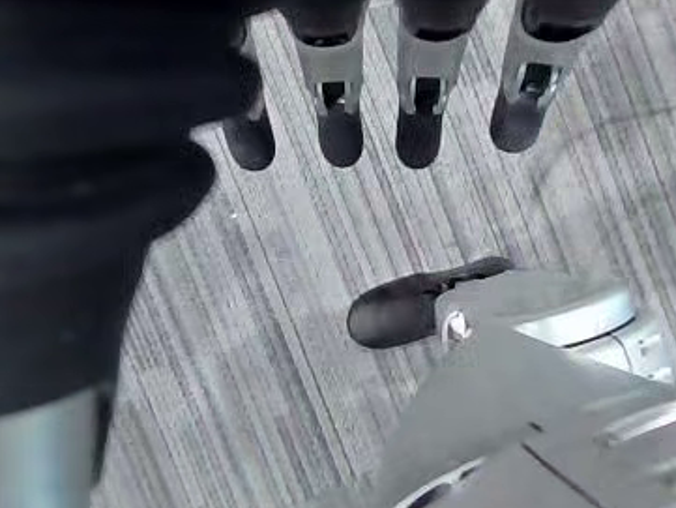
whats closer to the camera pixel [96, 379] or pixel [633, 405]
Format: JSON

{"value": "pixel [96, 379]"}

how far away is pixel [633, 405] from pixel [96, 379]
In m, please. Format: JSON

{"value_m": 0.13}

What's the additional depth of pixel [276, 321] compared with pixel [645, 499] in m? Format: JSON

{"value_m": 0.51}

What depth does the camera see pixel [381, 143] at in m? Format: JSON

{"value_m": 0.61}

